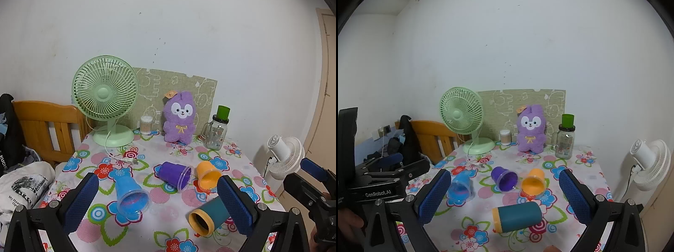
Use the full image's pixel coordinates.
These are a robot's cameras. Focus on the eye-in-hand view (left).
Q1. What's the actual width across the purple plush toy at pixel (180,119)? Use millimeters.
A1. The true width of the purple plush toy at pixel (180,119) is 127 mm.

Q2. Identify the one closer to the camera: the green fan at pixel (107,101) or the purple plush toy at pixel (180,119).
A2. Between the green fan at pixel (107,101) and the purple plush toy at pixel (180,119), the lens is nearest to the green fan.

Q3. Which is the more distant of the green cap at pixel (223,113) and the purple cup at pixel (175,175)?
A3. Of the green cap at pixel (223,113) and the purple cup at pixel (175,175), the more distant from the viewpoint is the green cap.

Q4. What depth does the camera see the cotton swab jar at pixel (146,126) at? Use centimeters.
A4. Measured from the camera, the cotton swab jar at pixel (146,126) is 62.7 cm away.

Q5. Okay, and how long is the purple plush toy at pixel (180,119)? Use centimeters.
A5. Tip to tip, the purple plush toy at pixel (180,119) measures about 22.2 cm.

